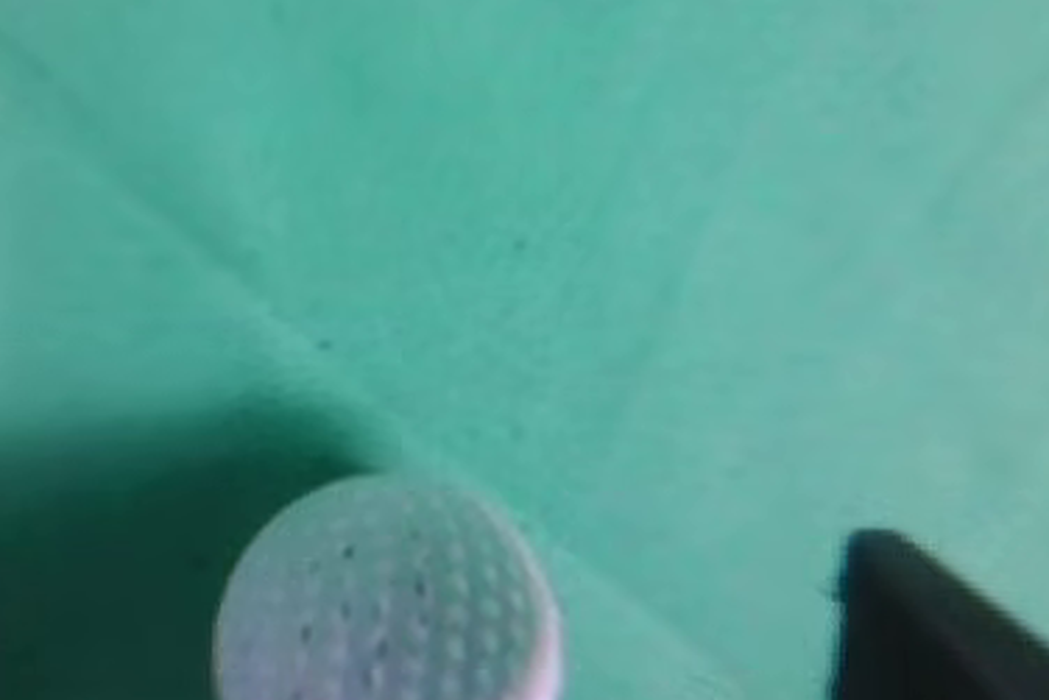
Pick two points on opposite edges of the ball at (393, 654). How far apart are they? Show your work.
Physical size ≈ 4.1 cm
Edges: (220, 620), (559, 688)
Apparent size = sqrt((559 - 220)^2 + (688 - 620)^2) = 346 px
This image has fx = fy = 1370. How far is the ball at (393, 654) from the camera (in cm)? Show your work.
Depth = focal length * physical size / apparent size = 1370 * 4.1 / 346 = 16.2 cm
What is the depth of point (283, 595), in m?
0.16
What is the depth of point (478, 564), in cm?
15.6
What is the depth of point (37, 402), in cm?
19.1
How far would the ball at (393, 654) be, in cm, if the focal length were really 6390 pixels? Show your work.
Depth = focal length * physical size / apparent size = 6390 * 4.1 / 346 = 75.7 cm
